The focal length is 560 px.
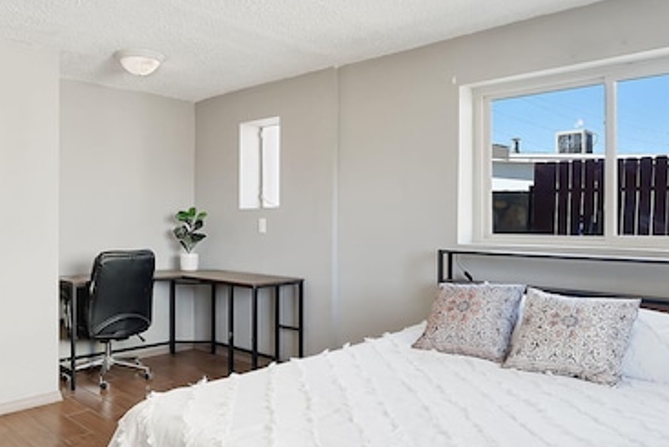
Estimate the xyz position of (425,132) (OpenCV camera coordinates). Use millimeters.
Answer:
(570, -583, 3661)

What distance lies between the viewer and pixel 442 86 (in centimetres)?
359

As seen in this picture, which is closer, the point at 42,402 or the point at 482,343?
the point at 482,343

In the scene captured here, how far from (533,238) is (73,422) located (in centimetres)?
295

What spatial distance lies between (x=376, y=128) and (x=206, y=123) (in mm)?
1963

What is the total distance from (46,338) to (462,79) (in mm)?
3136

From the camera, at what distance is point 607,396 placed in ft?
6.90

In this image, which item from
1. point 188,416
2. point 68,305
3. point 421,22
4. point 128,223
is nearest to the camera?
point 188,416

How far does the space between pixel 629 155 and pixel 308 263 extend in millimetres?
2248

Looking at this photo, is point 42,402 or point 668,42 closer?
point 668,42

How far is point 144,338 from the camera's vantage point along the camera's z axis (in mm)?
4844

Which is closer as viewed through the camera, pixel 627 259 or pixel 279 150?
pixel 627 259

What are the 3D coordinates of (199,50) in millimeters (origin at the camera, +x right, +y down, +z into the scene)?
(-910, -1156, 3672)

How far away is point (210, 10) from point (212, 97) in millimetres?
2170

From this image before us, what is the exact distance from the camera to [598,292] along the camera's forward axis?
9.91 feet

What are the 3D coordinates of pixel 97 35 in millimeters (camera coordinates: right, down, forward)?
(-1458, -1151, 3311)

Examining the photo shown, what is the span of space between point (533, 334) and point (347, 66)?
2377 mm

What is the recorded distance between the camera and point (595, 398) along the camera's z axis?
208cm

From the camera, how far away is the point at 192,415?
168cm

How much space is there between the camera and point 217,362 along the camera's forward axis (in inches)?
187

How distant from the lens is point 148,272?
4071 millimetres

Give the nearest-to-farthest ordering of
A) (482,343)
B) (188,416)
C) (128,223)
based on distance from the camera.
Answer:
(188,416) → (482,343) → (128,223)

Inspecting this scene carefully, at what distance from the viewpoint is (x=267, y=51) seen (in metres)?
3.78
